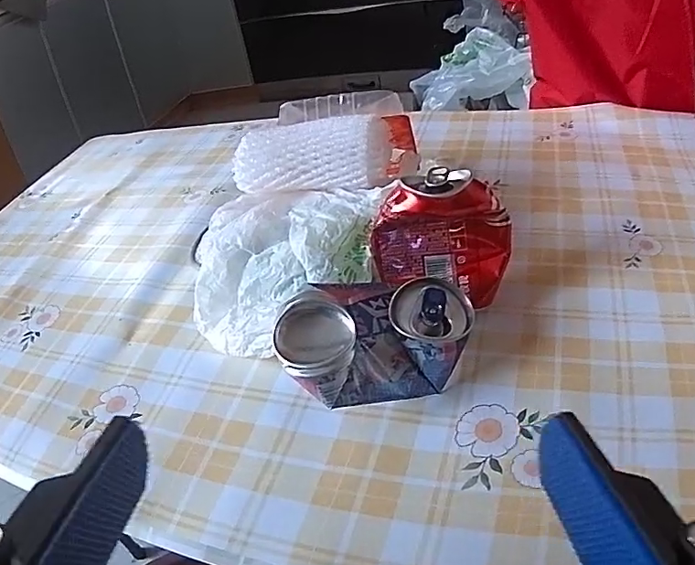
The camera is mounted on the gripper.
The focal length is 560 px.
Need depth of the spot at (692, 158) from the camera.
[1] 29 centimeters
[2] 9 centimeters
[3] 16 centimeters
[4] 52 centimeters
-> [4] 52 centimeters
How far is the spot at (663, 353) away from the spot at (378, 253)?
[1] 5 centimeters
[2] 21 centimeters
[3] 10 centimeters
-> [2] 21 centimeters
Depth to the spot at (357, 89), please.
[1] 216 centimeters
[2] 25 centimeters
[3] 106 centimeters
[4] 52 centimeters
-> [1] 216 centimeters
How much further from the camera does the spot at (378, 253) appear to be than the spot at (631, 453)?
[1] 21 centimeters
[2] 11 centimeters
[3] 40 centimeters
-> [2] 11 centimeters
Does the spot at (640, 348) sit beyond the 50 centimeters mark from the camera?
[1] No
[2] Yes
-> [1] No
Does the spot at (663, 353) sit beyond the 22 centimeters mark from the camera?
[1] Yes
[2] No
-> [1] Yes
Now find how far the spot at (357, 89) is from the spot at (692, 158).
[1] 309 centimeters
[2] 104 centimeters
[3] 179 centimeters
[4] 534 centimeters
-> [3] 179 centimeters
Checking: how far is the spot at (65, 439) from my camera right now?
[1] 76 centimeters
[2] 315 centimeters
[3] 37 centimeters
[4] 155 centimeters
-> [3] 37 centimeters
